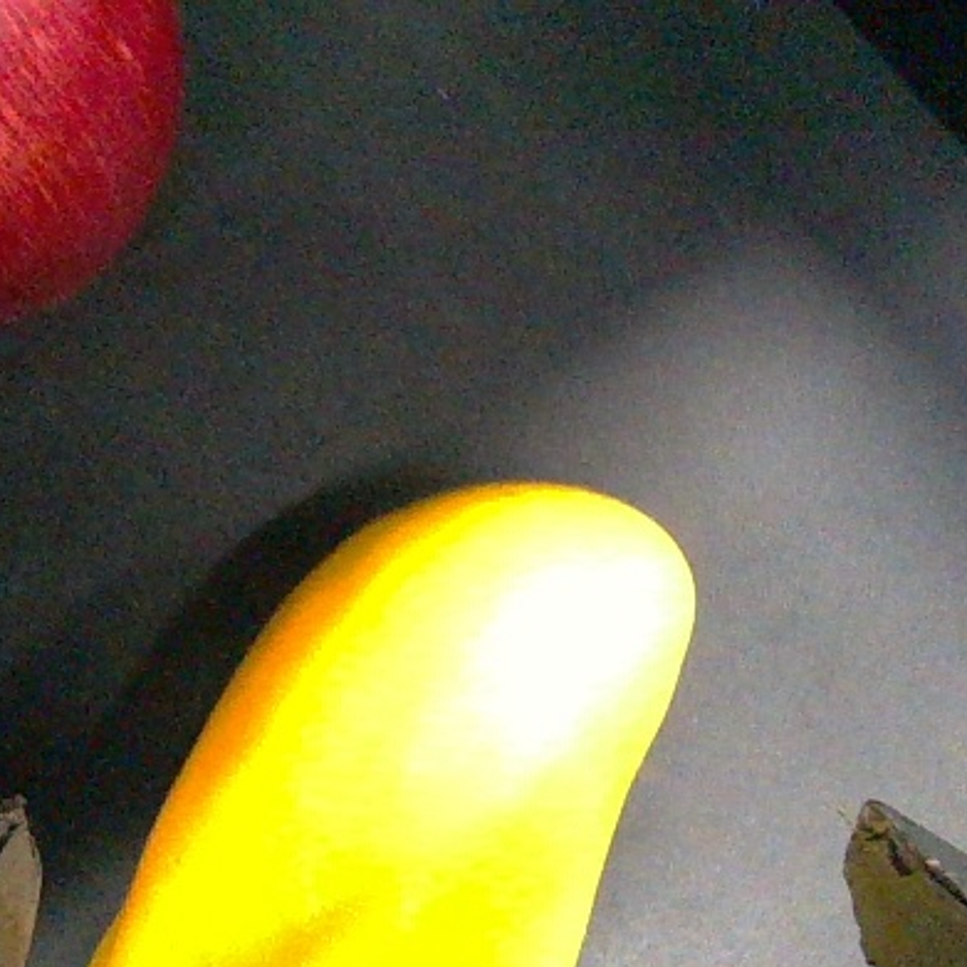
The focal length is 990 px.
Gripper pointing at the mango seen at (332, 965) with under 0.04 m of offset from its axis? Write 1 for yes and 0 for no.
1
